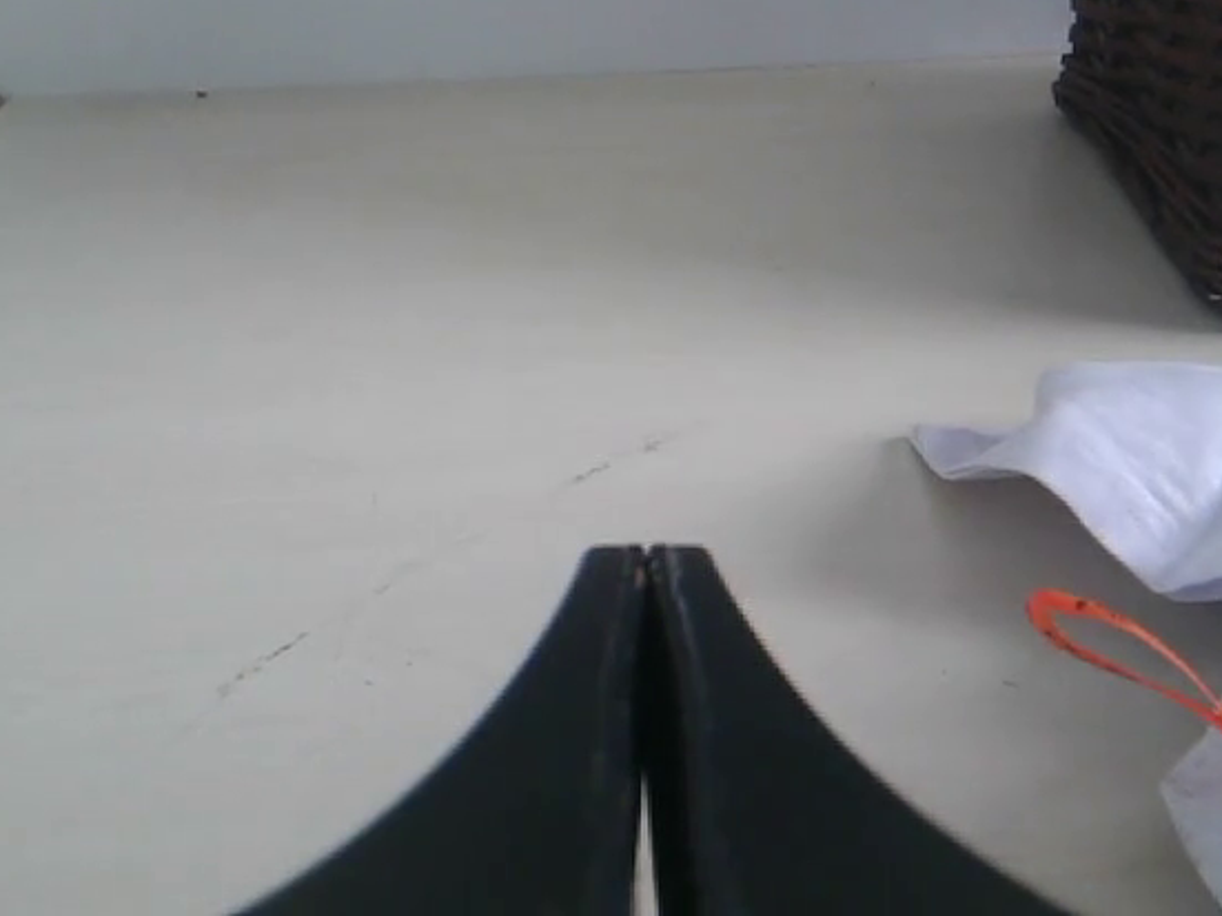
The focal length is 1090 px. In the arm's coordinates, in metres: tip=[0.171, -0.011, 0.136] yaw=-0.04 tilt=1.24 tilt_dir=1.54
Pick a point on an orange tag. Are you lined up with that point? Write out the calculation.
Orange tag: pixel (1043, 604)
Where the gripper would land if lowered vertically: below the image
Error right in the image ≈ 0.108 m
Error up in the image ≈ 0.124 m
Image right, in the arm's axes = (cos(yaw), sin(yaw)) = (cos(-0.04), sin(-0.04)) = (0.999, -0.040)
Image up, in the arm's axes = (-sin(yaw), cos(yaw)) = (0.040, 0.999)
Move = error right × image right + error up × image up = 0.108 × (0.999, -0.040) + 0.124 × (0.040, 0.999) = (0.113, 0.120) m
Goal = tip + move = (0.171, -0.011) + (0.113, 0.120) = (0.284, 0.109) m
Distance to move = √(0.113² + 0.120²) = 0.165 m
Lined up (within 0.02 m)? 0.165 ≥ 0.02, so no
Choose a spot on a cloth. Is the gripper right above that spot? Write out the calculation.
Cloth: pixel (1212, 477)
Where the gripper would land if lowered vertically: below the image
Error right in the image ≈ 0.156 m
Error up in the image ≈ 0.146 m
Image right, in the arm's axes = (cos(yaw), sin(yaw)) = (cos(-0.04), sin(-0.04)) = (0.999, -0.040)
Image up, in the arm's axes = (-sin(yaw), cos(yaw)) = (0.040, 0.999)
Move = error right × image right + error up × image up = 0.156 × (0.999, -0.040) + 0.146 × (0.040, 0.999) = (0.162, 0.140) m
Goal = tip + move = (0.171, -0.011) + (0.162, 0.140) = (0.333, 0.129) m
Distance to move = √(0.162² + 0.140²) = 0.214 m
Lined up (within 0.02 m)? 0.214 ≥ 0.02, so no
